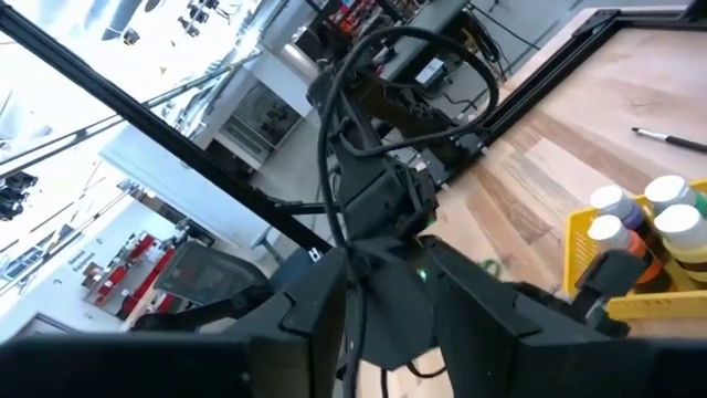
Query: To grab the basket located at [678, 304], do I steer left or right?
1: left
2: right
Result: 2
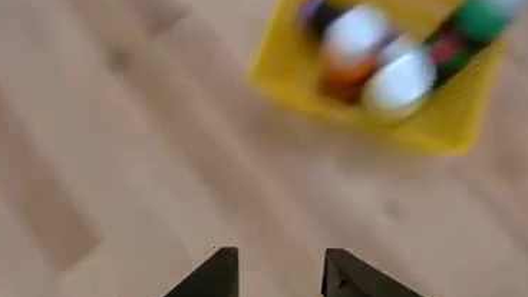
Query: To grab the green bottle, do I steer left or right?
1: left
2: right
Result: 2
